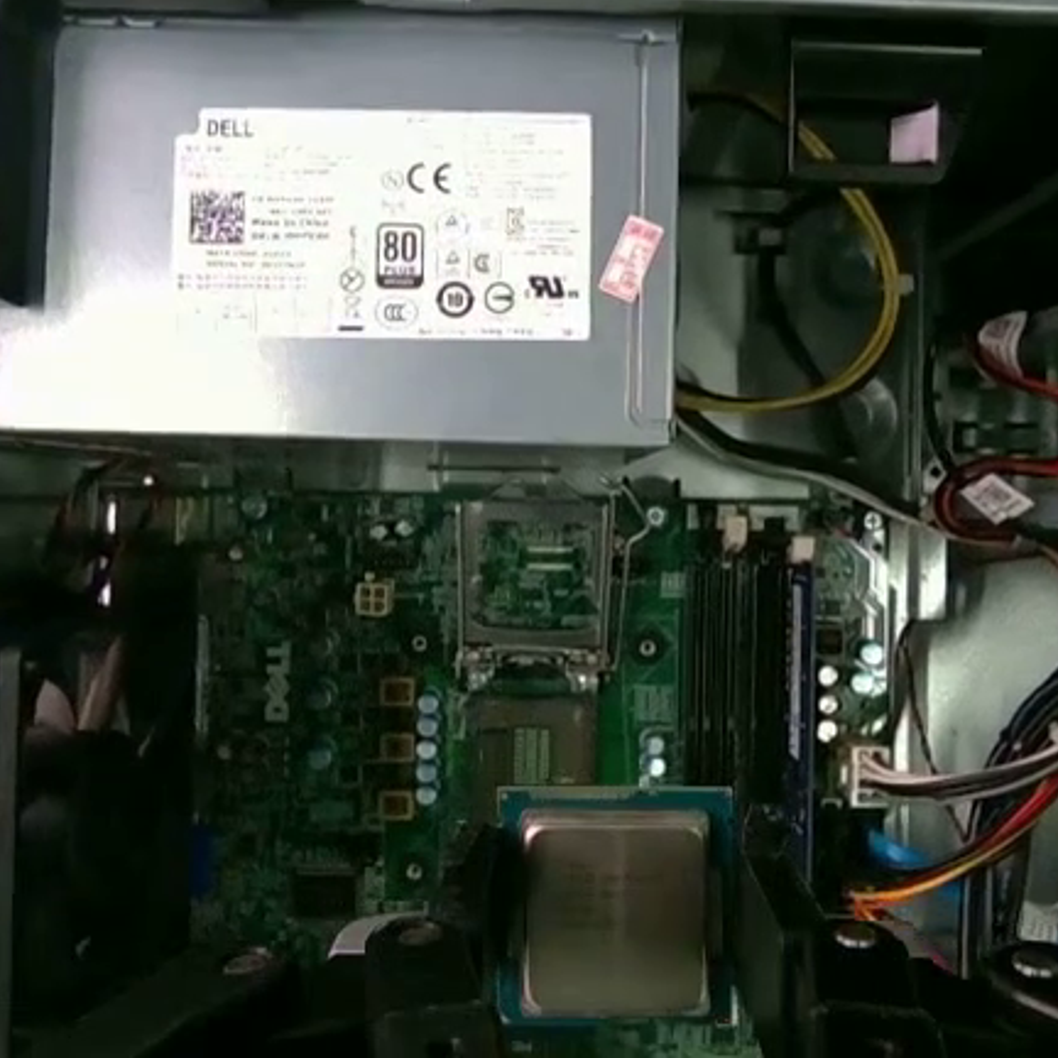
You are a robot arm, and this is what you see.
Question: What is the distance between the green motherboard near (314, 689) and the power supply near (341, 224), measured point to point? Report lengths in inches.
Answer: Close to 7.2in.

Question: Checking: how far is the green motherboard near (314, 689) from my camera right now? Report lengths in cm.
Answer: Close to 31.6cm.

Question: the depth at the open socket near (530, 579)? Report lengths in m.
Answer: 0.320m or so.

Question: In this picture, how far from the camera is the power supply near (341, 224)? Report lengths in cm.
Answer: Close to 18.0cm.

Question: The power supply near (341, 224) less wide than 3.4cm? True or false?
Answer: false

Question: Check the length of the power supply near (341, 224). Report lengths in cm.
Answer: About 11.5cm.

